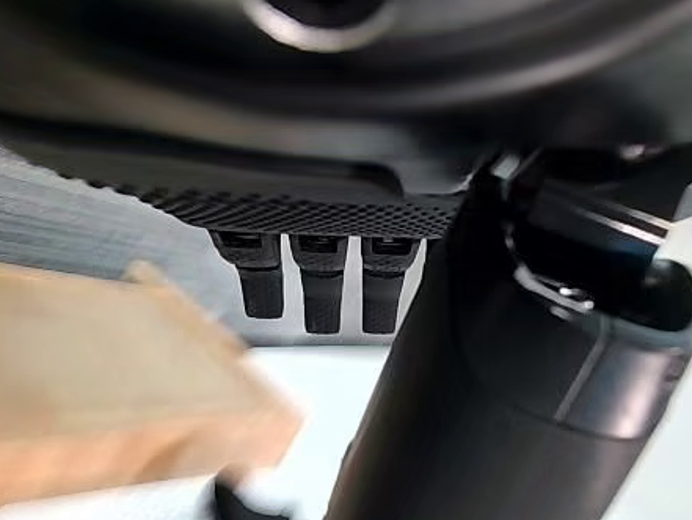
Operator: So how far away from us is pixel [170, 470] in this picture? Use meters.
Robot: Around 0.464 meters
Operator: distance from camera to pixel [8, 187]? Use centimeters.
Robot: Around 62.0 centimeters
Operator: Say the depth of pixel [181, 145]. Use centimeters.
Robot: Around 6.4 centimeters
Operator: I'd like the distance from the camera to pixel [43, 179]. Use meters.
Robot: Around 0.641 meters
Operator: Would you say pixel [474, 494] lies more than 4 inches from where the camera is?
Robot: No
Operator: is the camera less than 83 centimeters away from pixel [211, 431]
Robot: Yes
